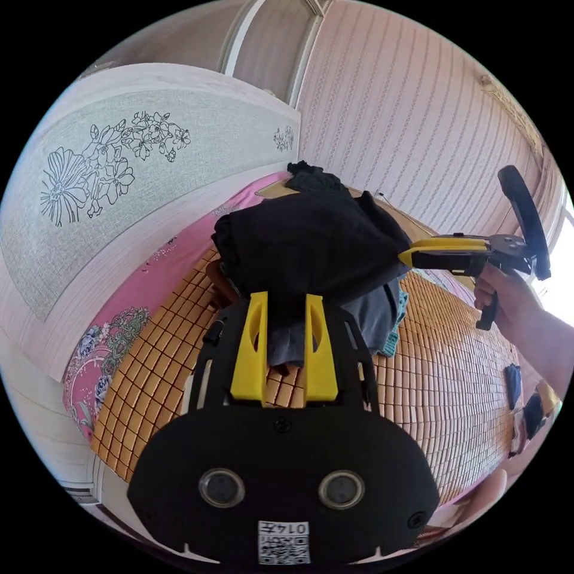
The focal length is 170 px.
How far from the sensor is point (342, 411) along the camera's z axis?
5.0 centimetres

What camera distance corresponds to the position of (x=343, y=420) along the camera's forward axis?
47 millimetres

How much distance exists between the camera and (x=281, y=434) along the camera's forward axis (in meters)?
0.04

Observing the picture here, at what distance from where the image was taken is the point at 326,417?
0.05m

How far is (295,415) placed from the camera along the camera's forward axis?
0.160 feet

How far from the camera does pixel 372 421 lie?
0.147 ft

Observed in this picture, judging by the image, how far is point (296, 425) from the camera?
0.05 m

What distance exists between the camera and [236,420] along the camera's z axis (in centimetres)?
4.6
